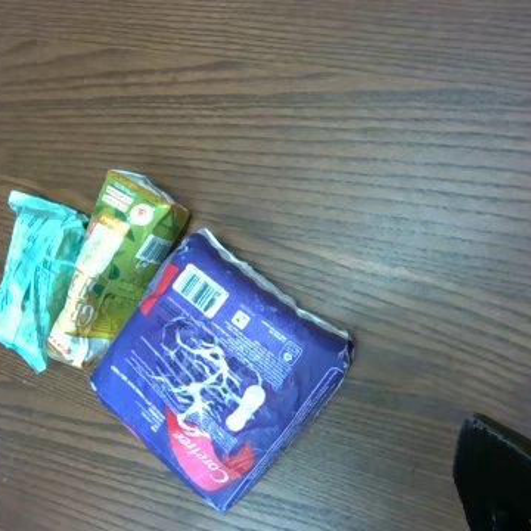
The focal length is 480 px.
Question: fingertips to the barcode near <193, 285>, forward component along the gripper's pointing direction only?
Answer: 18.8 centimetres

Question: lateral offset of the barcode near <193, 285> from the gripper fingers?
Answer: left 1.8 centimetres

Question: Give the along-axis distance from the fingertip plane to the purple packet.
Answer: 15.7 centimetres

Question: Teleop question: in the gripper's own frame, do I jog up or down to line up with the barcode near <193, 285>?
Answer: down

